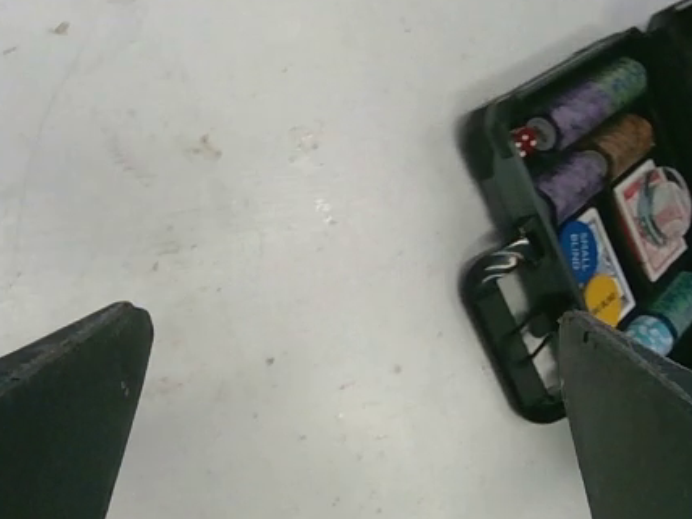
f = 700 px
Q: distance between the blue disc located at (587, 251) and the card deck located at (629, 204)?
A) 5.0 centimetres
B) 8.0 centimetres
B)
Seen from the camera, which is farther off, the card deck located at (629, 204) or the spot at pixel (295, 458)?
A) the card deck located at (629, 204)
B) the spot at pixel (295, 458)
A)
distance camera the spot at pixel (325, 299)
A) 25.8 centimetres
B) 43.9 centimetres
B)
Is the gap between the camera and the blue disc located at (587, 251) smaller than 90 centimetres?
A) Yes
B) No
A)
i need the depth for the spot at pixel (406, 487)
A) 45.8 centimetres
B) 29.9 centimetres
A)
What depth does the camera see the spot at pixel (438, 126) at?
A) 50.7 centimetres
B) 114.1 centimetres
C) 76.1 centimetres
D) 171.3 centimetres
A)
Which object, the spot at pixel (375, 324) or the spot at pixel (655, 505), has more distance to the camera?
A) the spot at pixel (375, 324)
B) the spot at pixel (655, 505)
A)
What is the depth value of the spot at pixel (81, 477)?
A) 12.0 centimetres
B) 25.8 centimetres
A)
